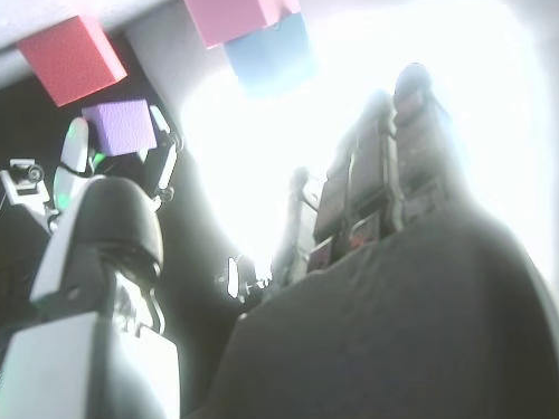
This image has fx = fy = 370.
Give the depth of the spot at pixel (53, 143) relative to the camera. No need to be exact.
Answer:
31 in
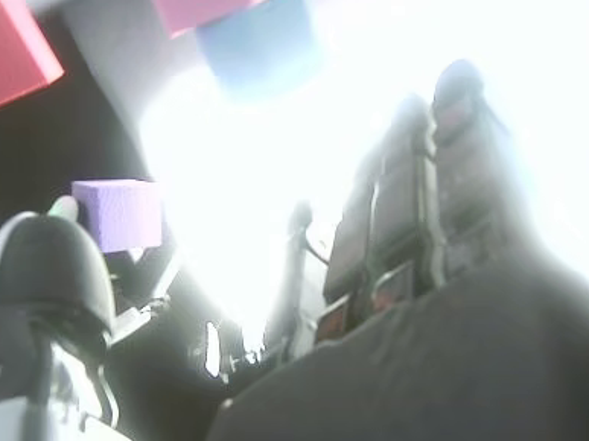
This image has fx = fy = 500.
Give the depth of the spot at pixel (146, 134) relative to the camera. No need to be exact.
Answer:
30 in
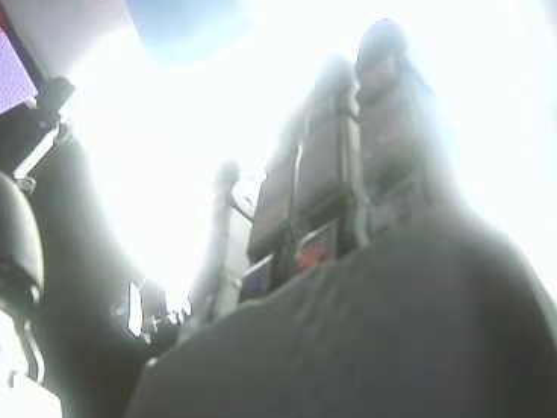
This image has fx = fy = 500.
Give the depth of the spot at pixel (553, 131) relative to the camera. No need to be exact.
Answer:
18 in
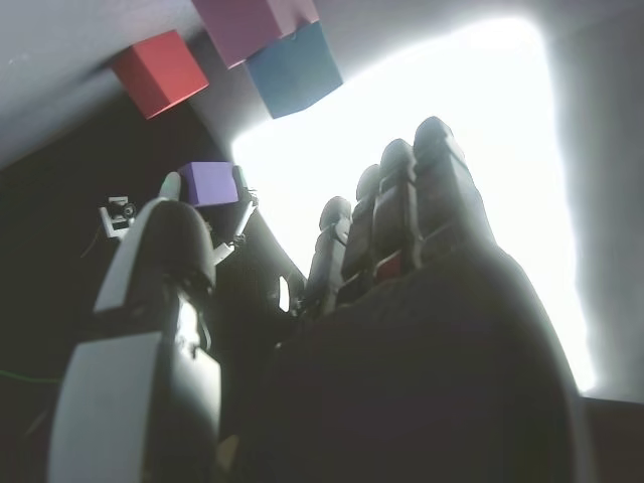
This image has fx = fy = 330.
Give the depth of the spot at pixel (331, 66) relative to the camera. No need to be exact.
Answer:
10 in
